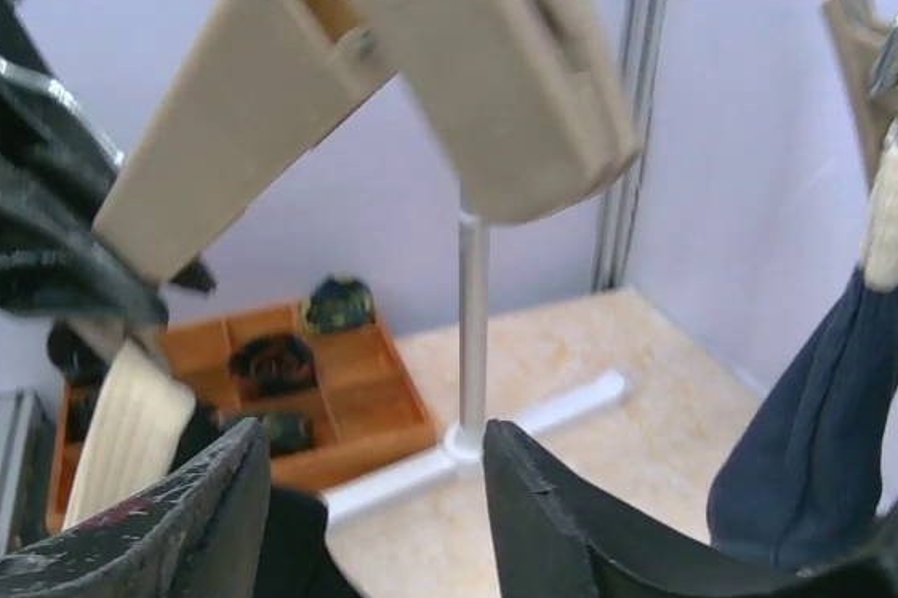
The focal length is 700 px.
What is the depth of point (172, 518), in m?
0.089
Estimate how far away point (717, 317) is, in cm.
77.4
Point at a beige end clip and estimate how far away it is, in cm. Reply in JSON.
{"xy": [481, 15], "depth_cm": 8.1}
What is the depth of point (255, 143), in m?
0.131
